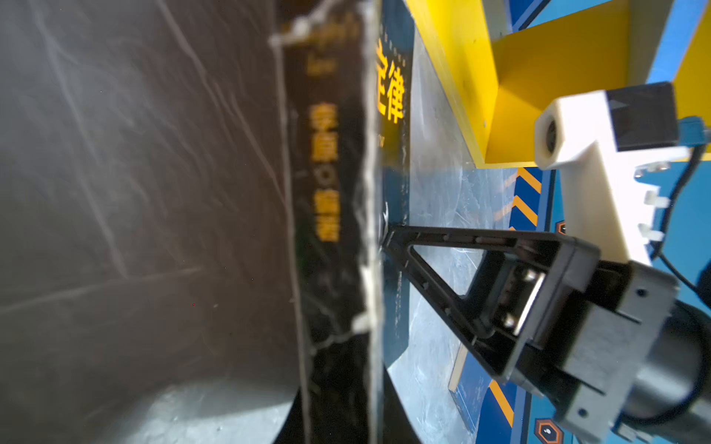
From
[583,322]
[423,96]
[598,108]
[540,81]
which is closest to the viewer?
[583,322]

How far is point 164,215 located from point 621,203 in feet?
0.642

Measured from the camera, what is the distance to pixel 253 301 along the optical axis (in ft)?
0.348

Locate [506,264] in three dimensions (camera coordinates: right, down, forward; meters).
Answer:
(0.075, 0.021, 0.117)

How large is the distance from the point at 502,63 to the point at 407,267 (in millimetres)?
366

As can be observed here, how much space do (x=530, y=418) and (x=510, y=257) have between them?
59.7cm

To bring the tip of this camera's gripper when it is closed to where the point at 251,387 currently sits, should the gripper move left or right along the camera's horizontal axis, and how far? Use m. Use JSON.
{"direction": "left", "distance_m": 0.041}

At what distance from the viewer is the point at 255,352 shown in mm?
109

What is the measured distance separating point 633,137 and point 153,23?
0.199 metres

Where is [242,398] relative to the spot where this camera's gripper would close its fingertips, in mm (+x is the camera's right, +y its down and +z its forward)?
(-43, 21, 12)

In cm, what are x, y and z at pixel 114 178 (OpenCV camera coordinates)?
(-6.6, -1.1, 7.1)

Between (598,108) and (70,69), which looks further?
(598,108)

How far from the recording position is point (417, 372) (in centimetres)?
24.5

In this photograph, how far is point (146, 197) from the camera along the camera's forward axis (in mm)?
77

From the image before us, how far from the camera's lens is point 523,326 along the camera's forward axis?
0.343 feet

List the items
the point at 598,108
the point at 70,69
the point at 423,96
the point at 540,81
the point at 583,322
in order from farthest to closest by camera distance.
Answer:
the point at 540,81 → the point at 423,96 → the point at 598,108 → the point at 583,322 → the point at 70,69

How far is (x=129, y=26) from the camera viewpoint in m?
0.070

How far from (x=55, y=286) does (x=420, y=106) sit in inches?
8.65

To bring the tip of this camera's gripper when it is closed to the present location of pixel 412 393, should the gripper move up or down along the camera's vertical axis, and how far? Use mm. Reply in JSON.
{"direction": "down", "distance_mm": 107}

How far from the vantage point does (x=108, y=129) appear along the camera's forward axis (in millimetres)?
69

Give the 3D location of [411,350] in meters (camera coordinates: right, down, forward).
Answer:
(0.060, 0.114, 0.229)

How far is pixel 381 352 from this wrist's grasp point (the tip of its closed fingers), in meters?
0.092

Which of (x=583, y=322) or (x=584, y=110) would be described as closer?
(x=583, y=322)

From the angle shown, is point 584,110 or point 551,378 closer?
point 551,378

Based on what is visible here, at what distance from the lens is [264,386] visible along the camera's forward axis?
11.4 cm

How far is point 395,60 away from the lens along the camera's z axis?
0.511 feet

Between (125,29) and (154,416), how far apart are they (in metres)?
0.112
